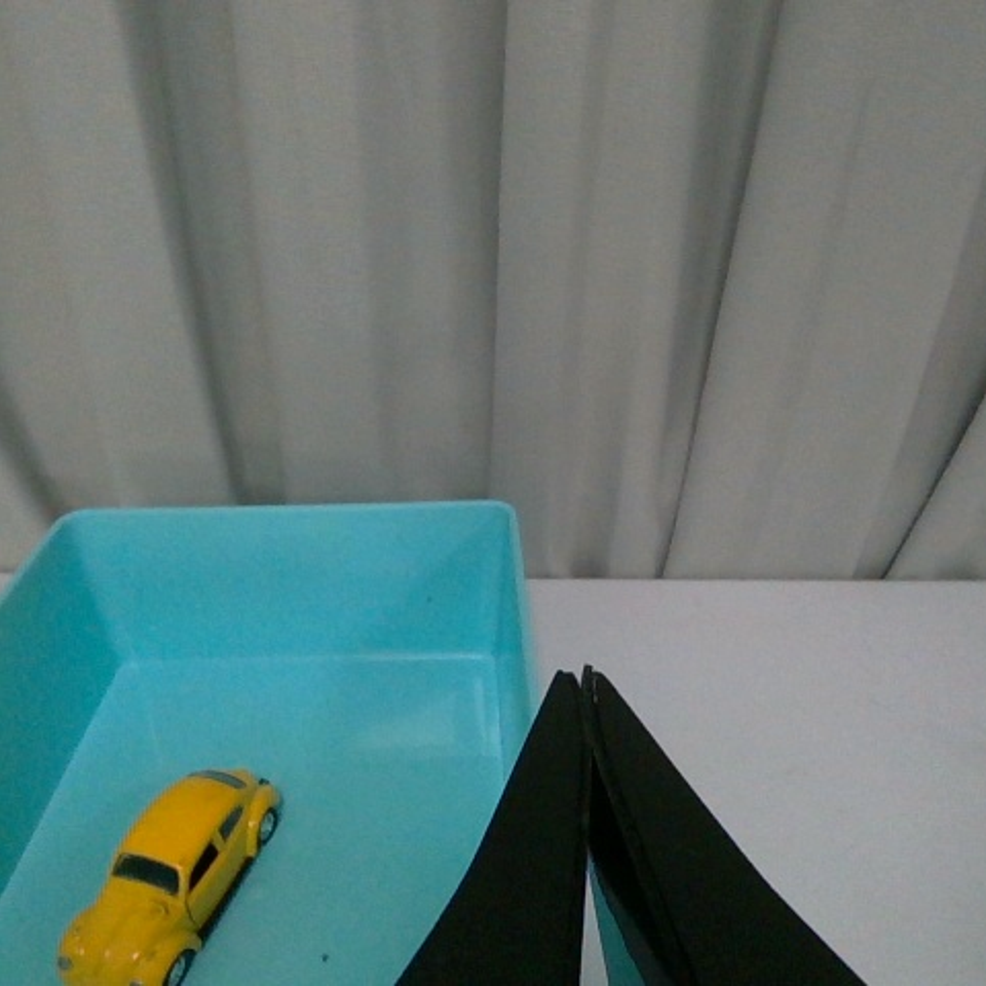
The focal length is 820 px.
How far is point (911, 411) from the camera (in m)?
0.47
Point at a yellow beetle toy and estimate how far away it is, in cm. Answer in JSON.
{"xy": [173, 904], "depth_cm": 31.2}
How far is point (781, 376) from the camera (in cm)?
45.6
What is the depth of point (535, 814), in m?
0.07
